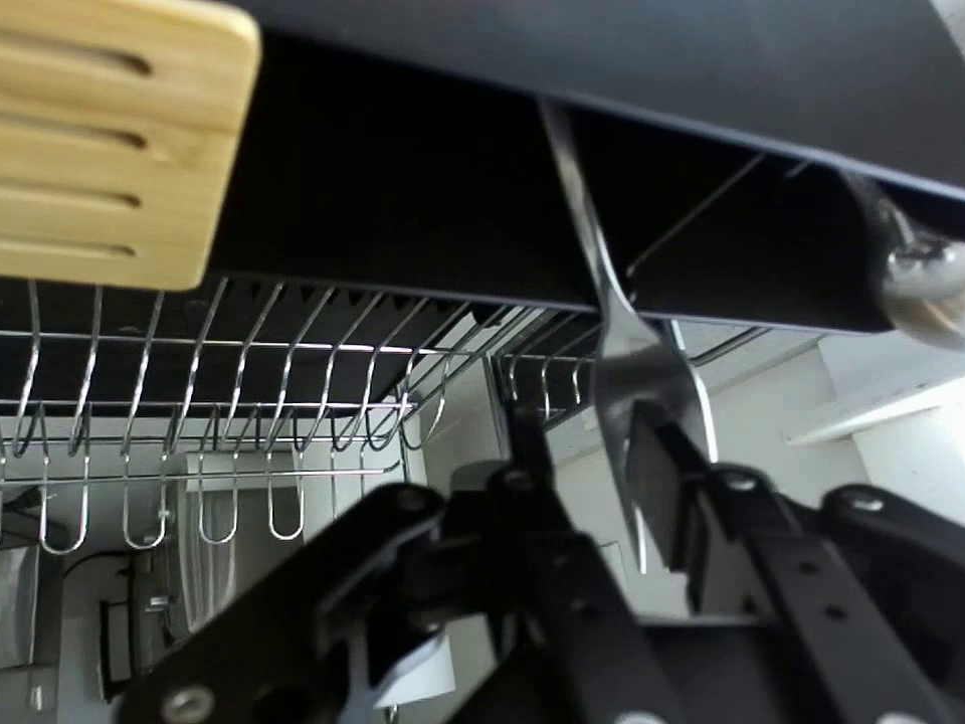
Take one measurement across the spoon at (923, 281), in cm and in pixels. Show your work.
Real span ≈ 2.9 cm
Endpoints: (897, 328), (948, 239)
Span in the image = √((948 - 897)² + (328 - 239)²) = 103 px
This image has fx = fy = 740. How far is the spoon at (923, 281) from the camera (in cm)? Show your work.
Distance from the camera = focal length × real span / span in the image = 740 × 2.9 / 103 = 20.8 cm
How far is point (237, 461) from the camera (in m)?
0.56
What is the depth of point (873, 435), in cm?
45.4
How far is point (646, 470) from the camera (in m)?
0.15
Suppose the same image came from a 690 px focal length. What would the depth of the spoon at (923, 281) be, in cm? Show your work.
Distance from the camera = focal length × real span / span in the image = 690 × 2.9 / 103 = 19.4 cm
